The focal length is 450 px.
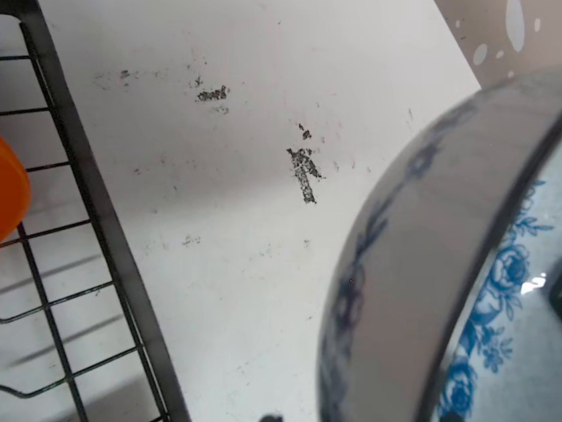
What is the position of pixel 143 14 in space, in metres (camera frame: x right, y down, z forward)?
(-0.105, -0.147, 0.368)

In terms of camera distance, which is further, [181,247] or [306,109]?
[306,109]

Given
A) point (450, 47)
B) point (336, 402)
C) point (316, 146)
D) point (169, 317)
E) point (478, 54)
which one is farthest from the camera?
point (478, 54)

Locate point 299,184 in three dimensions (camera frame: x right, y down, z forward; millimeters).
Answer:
(17, -21, 364)

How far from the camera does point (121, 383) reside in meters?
0.27

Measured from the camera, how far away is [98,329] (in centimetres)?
28.0

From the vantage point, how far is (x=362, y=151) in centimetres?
40.3

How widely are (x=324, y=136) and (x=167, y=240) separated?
15.8 centimetres

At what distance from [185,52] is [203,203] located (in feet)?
0.40

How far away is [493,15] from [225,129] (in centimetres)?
42.1

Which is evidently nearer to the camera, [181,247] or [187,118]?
[181,247]

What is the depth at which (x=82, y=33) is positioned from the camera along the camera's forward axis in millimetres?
343

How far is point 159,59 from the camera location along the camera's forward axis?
358mm

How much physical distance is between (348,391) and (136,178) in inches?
10.67

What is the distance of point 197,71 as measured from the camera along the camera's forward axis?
368 millimetres

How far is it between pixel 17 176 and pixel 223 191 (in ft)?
0.45

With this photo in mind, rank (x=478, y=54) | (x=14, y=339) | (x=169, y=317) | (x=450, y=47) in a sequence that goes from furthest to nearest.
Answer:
(x=478, y=54) → (x=450, y=47) → (x=169, y=317) → (x=14, y=339)

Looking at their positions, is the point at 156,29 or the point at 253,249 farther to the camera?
the point at 156,29

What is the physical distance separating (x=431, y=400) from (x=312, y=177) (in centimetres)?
31.5

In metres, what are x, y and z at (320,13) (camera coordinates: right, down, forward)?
(0.043, -0.190, 0.447)

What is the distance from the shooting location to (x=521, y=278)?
0.13 meters

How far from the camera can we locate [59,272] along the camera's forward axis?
0.928ft

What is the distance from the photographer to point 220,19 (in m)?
0.40
